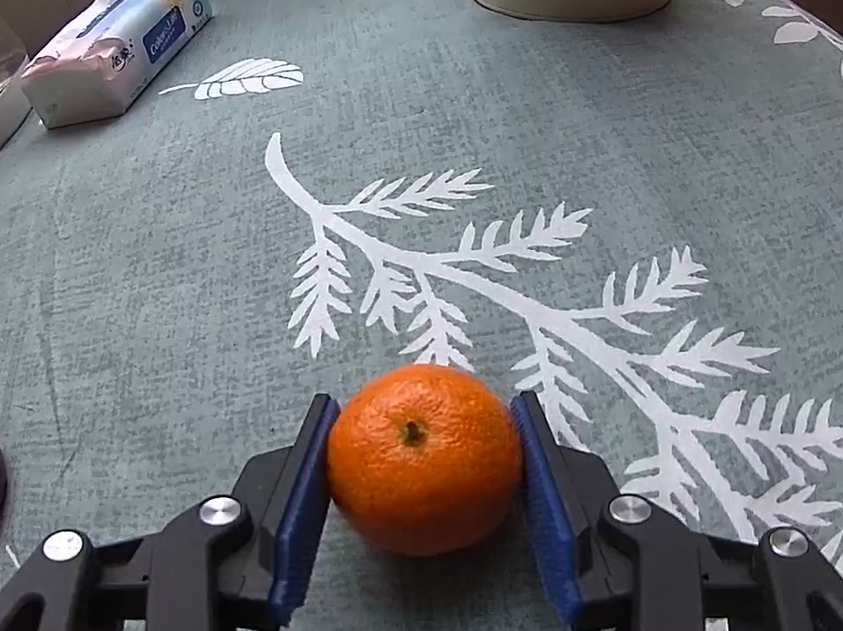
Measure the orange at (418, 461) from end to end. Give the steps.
Real span: about 3.6 cm
Edge pixels: (329, 483), (516, 437)
Span in pixels = sqrt((516 - 329)^2 + (483 - 437)^2) = 193 px
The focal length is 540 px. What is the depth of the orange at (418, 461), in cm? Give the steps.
Depth = focal length * real span / span in pixels = 540 * 3.6 / 193 = 10.1 cm
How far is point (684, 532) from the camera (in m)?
0.07
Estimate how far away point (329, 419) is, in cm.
10.7
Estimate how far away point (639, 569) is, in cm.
6.2
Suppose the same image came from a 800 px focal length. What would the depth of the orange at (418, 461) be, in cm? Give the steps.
Depth = focal length * real span / span in pixels = 800 * 3.6 / 193 = 14.9 cm
